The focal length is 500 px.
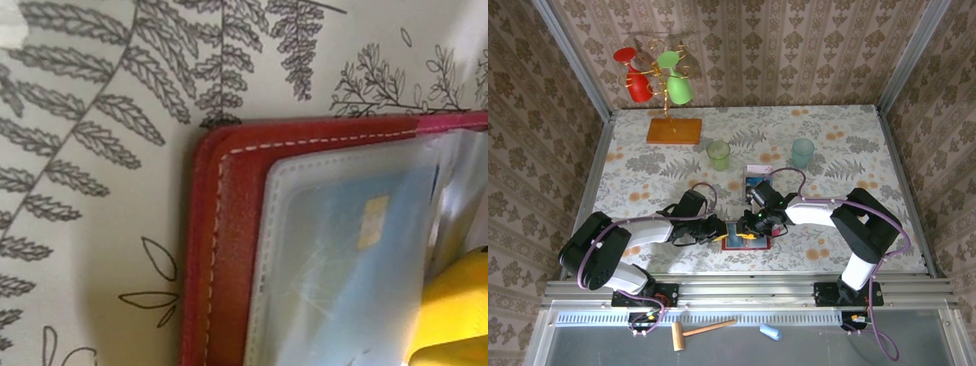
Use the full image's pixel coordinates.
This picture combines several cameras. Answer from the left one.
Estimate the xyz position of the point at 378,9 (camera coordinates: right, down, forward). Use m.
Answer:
(0.025, -0.032, 0.093)

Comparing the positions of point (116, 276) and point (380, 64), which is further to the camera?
point (380, 64)

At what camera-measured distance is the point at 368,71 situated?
0.097 m

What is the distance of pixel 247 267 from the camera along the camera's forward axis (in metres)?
0.082

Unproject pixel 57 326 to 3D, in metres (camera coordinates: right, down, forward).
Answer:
(-0.025, 0.020, 0.067)

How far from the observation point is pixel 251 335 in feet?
0.284

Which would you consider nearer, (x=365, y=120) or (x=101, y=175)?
(x=101, y=175)

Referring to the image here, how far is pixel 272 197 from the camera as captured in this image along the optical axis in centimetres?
8.0

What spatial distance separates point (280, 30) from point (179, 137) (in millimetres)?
24

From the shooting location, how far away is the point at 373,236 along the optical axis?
106 mm

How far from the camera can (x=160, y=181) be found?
71 mm

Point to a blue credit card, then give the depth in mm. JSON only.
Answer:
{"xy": [336, 260], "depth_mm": 98}

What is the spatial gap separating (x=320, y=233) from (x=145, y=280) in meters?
0.034

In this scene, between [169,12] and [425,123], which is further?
[425,123]

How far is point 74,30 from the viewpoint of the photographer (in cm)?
5.8

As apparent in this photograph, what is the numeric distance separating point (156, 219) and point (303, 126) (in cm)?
2.8

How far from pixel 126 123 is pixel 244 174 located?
2.0 cm

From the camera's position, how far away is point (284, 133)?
0.080 metres
